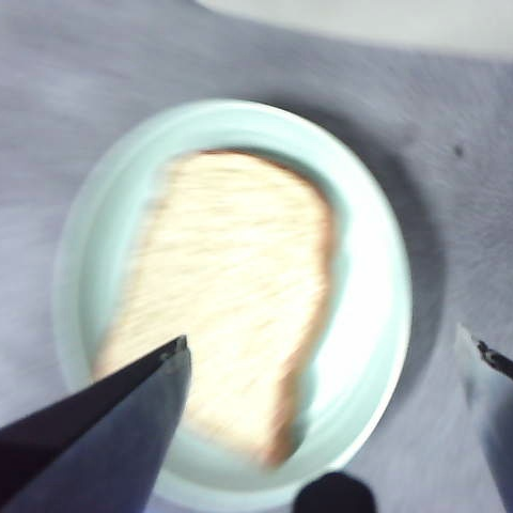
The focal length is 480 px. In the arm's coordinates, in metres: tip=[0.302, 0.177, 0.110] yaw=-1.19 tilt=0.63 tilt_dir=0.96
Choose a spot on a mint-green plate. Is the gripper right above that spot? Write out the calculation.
Mint-green plate: at (351, 378)
Spot straight below the gripper: (392, 340)
Gap right in the image: about -0.023 m
Gap up in the image: about -0.018 m
Image right, in the arm's axes = (cos(yaw), sin(yaw)) = (cos(-1.19), sin(-1.19)) = (0.372, -0.928)
Image up, in the arm's axes = (-sin(yaw), cos(yaw)) = (0.928, 0.372)
Move = gap right * image right + gap up * image up = -0.023 * (0.372, -0.928) + (-0.018) * (0.928, 0.372) = (-0.025, 0.015) m
New position = tip + move = (0.302, 0.177) + (-0.025, 0.015) = (0.277, 0.192) m
Length of the move = sqrt((-0.025)^2 + 0.015^2) = 0.029 m
Lined up (within 0.02 m)? 0.029 >= 0.02, so no
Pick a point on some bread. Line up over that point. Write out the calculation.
Bread: at (229, 273)
Spot straight below the gripper: (392, 340)
Gap right in the image: about -0.080 m
Gap up in the image: about 0.031 m
Image right, in the arm's axes = (cos(yaw), sin(yaw)) = (cos(-1.19), sin(-1.19)) = (0.372, -0.928)
Image up, in the arm's axes = (-sin(yaw), cos(yaw)) = (0.928, 0.372)
Move = gap right * image right + gap up * image up = -0.080 * (0.372, -0.928) + 0.031 * (0.928, 0.372) = (-0.001, 0.086) m
New position = tip + move = (0.302, 0.177) + (-0.001, 0.086) = (0.301, 0.263) m
Length of the move = sqrt((-0.001)^2 + 0.086^2) = 0.086 m
Lined up before the move (within 0.02 m)? 0.086 >= 0.02, so no
